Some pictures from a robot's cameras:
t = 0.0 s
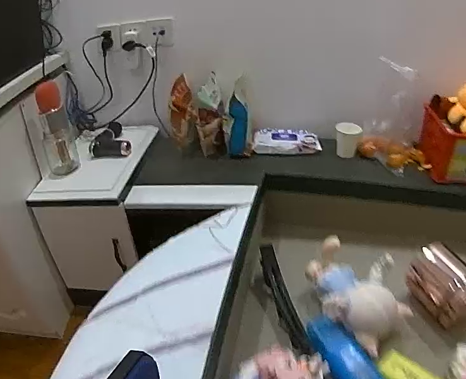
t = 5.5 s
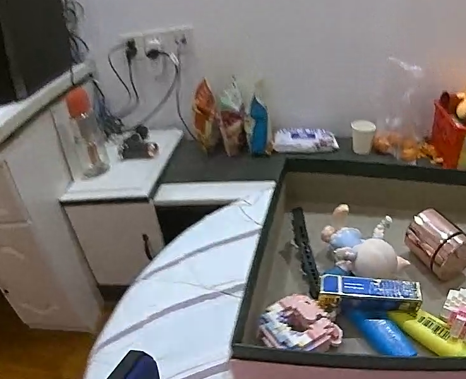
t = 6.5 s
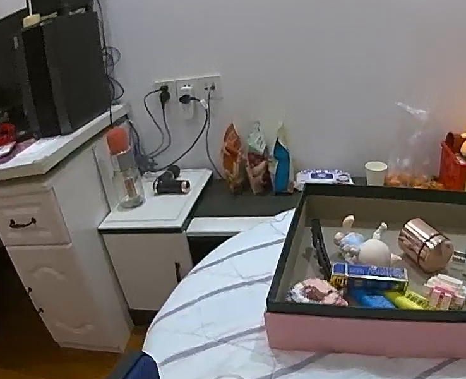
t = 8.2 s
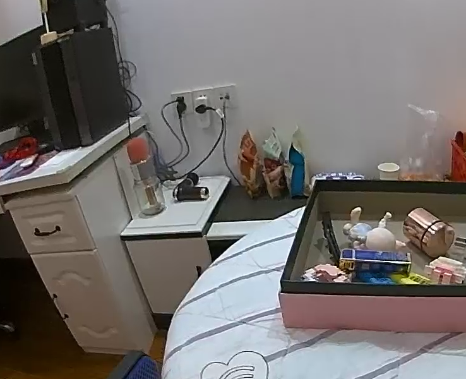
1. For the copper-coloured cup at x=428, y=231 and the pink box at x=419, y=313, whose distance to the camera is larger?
the copper-coloured cup
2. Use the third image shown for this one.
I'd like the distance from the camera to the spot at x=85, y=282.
around 1.133 m
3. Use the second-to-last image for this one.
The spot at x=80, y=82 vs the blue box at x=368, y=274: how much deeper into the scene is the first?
around 0.812 m
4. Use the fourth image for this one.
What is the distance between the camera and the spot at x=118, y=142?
around 1.313 m
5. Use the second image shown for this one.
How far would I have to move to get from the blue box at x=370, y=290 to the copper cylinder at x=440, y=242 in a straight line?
around 0.081 m
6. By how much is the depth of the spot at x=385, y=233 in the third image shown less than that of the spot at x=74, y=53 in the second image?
0.743 m
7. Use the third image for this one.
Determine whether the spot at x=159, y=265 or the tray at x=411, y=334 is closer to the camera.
the tray at x=411, y=334
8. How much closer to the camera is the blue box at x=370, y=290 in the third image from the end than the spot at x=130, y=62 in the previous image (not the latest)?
1.102 m
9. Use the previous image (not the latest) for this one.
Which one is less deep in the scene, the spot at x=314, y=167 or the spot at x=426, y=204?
the spot at x=426, y=204
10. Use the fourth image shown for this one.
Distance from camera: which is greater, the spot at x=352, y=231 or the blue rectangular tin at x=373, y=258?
the spot at x=352, y=231
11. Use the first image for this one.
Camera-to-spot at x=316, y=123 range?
around 1.185 m
